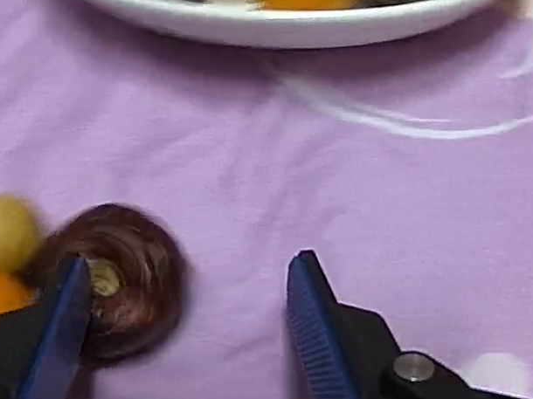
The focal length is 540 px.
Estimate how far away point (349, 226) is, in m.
0.149
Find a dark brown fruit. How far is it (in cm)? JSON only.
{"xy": [130, 289], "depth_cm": 12.5}
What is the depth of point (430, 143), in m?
0.165
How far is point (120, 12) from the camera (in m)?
0.188
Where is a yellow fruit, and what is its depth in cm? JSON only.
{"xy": [1, 232], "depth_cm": 13.6}
